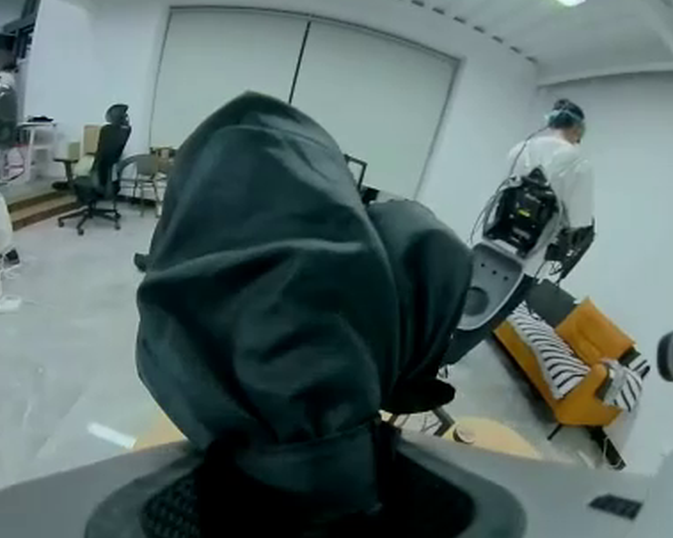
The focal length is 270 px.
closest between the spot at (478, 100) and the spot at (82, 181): The spot at (82, 181)
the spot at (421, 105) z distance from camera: 2.94 m
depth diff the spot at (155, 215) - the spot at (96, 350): 1.75 m
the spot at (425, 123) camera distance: 3.02 m
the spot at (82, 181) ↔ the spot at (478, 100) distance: 4.09 m
